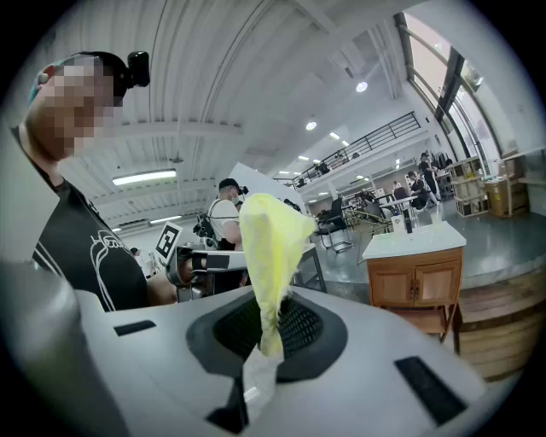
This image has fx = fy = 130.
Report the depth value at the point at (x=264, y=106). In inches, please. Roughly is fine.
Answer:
60
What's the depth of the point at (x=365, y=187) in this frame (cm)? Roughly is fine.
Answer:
530
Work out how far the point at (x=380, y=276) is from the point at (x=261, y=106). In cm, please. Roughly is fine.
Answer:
236
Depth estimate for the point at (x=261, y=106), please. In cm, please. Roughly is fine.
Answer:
152
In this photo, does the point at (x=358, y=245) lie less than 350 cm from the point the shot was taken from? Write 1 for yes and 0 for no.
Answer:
1
